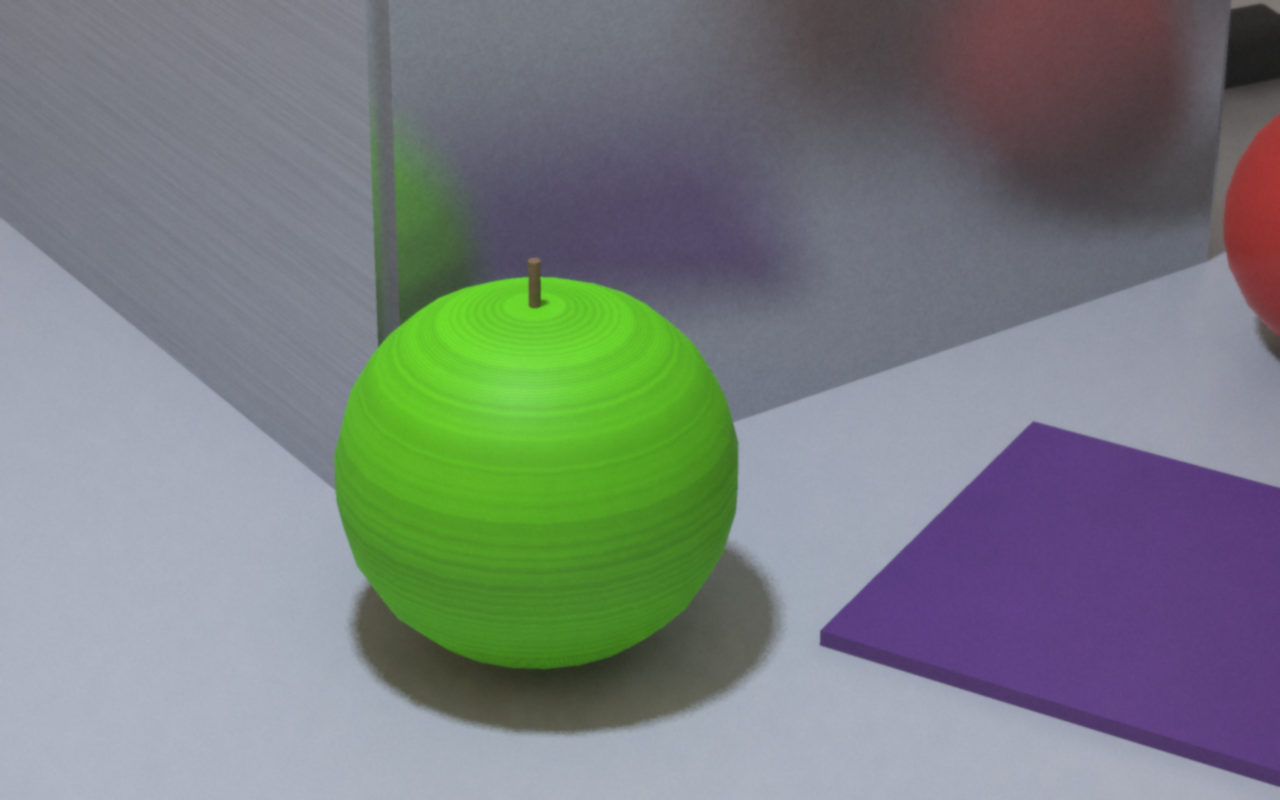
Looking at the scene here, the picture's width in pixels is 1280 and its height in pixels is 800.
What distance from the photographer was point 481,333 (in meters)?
0.751

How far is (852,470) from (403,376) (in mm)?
142

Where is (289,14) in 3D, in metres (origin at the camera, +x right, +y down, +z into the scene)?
(-0.075, -0.082, 0.801)

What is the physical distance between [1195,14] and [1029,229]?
2.60 inches

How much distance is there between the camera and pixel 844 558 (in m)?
0.821

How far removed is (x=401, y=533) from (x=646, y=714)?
0.213 feet

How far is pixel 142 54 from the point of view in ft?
2.850

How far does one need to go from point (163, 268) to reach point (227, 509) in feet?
0.262

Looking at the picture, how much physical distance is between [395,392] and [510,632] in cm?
5.3

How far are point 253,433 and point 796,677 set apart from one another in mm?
160

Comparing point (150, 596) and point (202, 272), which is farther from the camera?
point (202, 272)

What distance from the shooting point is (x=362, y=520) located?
0.755 metres

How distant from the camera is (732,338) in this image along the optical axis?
34.00 inches

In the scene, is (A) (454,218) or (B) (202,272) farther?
(B) (202,272)

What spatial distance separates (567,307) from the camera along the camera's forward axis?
0.758 metres

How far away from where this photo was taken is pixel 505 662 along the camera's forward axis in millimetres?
764

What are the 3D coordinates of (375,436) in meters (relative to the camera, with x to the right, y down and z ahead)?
(-0.053, 0.007, 0.751)

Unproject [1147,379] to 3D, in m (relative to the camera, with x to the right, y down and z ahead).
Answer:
(0.121, -0.005, 0.893)

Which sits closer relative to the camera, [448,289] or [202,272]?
[448,289]

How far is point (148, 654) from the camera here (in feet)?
2.581

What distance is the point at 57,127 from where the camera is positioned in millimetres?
922
